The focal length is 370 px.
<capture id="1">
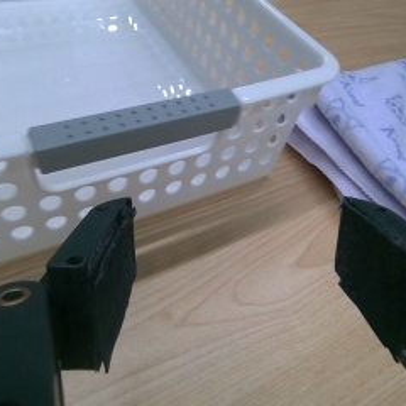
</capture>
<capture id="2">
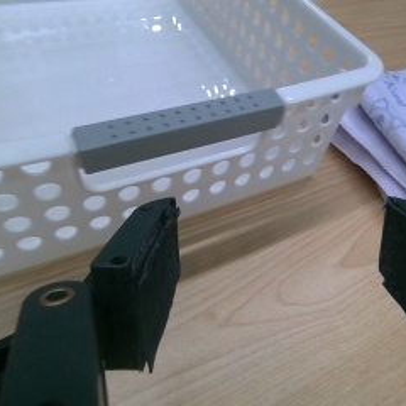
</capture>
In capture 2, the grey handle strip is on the left.
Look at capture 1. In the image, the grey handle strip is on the left.
